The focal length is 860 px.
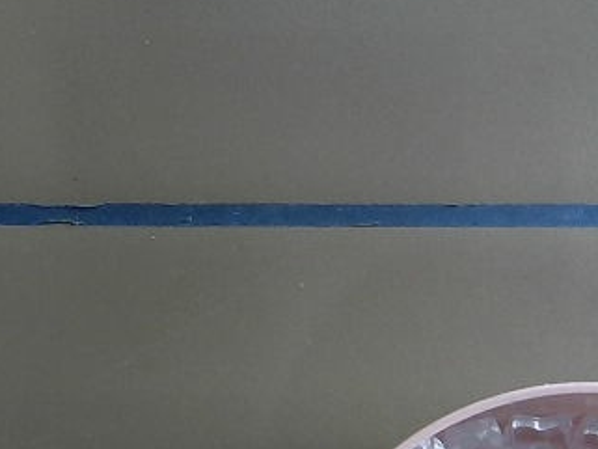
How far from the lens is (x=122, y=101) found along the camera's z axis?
0.388 m

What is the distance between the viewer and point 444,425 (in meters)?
0.276

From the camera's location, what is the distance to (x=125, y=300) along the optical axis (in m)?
0.380

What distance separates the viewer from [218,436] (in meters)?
0.374

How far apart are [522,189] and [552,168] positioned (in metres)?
0.016

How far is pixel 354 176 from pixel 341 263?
0.039 m

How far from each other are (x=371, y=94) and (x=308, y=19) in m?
0.043

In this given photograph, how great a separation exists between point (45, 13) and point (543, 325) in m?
0.259

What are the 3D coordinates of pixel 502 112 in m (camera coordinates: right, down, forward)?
(0.089, -0.048, 0.383)

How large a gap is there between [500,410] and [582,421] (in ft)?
0.134

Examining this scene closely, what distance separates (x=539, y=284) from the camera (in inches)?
14.79

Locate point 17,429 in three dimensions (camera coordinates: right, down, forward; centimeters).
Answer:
(-12.5, 9.1, 37.6)

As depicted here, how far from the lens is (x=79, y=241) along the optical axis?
38.3cm

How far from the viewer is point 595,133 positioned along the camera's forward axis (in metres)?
0.381

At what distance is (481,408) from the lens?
0.276 metres

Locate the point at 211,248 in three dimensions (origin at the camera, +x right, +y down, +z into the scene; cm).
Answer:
(-3.9, 1.1, 38.1)

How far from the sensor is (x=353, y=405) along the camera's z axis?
37.3cm

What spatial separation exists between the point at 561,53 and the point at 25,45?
23.7 centimetres
